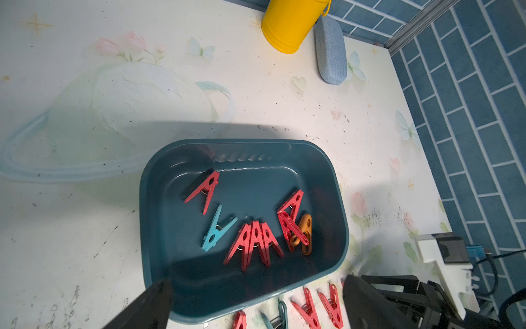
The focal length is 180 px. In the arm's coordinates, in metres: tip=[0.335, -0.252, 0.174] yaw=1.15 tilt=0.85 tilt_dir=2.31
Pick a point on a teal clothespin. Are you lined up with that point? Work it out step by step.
Teal clothespin: pixel (214, 234)
Spot straight below the gripper: (206, 252)
Offset right in the picture ≈ 0.008 m
Offset up in the picture ≈ 0.019 m
Picture right, in the arm's axes = (cos(yaw), sin(yaw)) = (cos(1.15), sin(1.15)) = (0.408, 0.913)
Picture up, in the arm's axes = (-sin(yaw), cos(yaw)) = (-0.913, 0.408)
Move = offset right × picture right + offset up × picture up = 0.008 × (0.408, 0.913) + 0.019 × (-0.913, 0.408) = (-0.014, 0.015) m
Goal = tip + move = (0.335, -0.252) + (-0.014, 0.015) = (0.321, -0.237) m
Distance to move = √((-0.014)² + 0.015²) = 0.021 m
Lined up (within 0.02 m)? 0.021 ≥ 0.02, so no
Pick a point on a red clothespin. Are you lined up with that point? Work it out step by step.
Red clothespin: pixel (207, 186)
Spot straight below the gripper: (206, 252)
Offset right in the picture ≈ -0.006 m
Offset up in the picture ≈ 0.075 m
Picture right, in the arm's axes = (cos(yaw), sin(yaw)) = (cos(1.15), sin(1.15)) = (0.408, 0.913)
Picture up, in the arm's axes = (-sin(yaw), cos(yaw)) = (-0.913, 0.408)
Move = offset right × picture right + offset up × picture up = -0.006 × (0.408, 0.913) + 0.075 × (-0.913, 0.408) = (-0.071, 0.025) m
Goal = tip + move = (0.335, -0.252) + (-0.071, 0.025) = (0.264, -0.227) m
Distance to move = √((-0.071)² + 0.025²) = 0.075 m
Lined up (within 0.02 m)? 0.075 ≥ 0.02, so no
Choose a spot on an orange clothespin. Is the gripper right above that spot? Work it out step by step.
Orange clothespin: pixel (305, 224)
Spot straight below the gripper: (206, 252)
Offset right in the picture ≈ 0.143 m
Offset up in the picture ≈ 0.032 m
Picture right, in the arm's axes = (cos(yaw), sin(yaw)) = (cos(1.15), sin(1.15)) = (0.408, 0.913)
Picture up, in the arm's axes = (-sin(yaw), cos(yaw)) = (-0.913, 0.408)
Move = offset right × picture right + offset up × picture up = 0.143 × (0.408, 0.913) + 0.032 × (-0.913, 0.408) = (0.029, 0.144) m
Goal = tip + move = (0.335, -0.252) + (0.029, 0.144) = (0.364, -0.108) m
Distance to move = √(0.029² + 0.144²) = 0.147 m
Lined up (within 0.02 m)? 0.147 ≥ 0.02, so no
